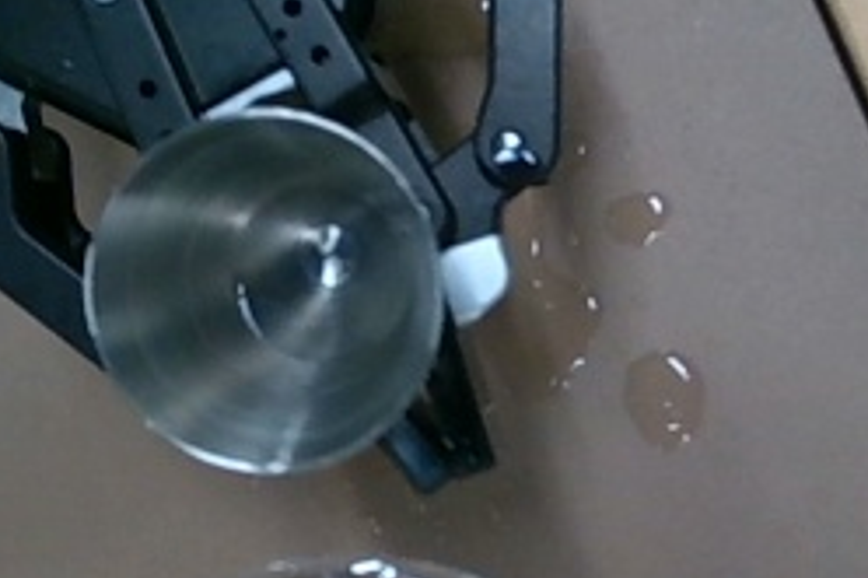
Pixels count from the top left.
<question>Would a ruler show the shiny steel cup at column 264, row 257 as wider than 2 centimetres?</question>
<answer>Yes</answer>
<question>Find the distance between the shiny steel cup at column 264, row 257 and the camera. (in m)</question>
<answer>About 0.178 metres.</answer>
